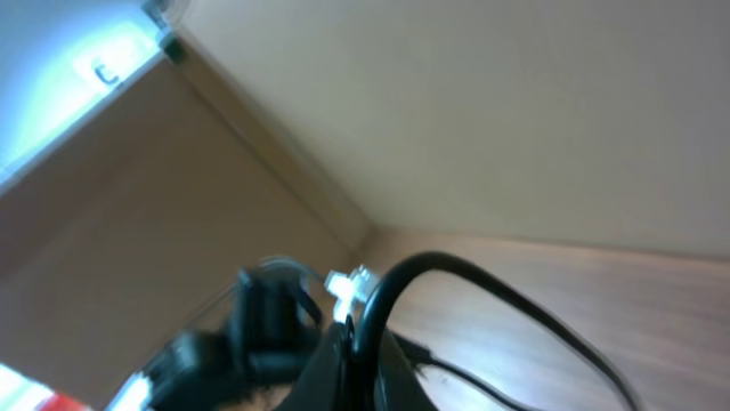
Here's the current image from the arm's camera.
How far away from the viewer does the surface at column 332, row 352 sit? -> The depth is 7.5 centimetres.
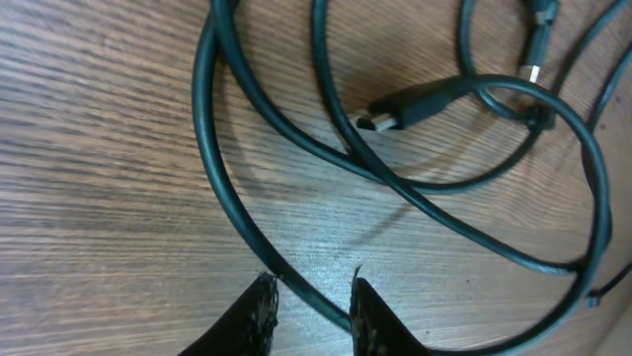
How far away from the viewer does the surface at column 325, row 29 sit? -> The depth is 10.7 centimetres.
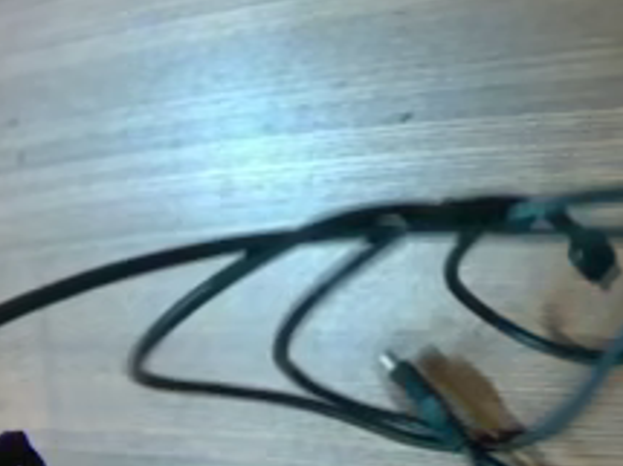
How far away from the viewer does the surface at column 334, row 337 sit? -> The depth is 44.0 centimetres.
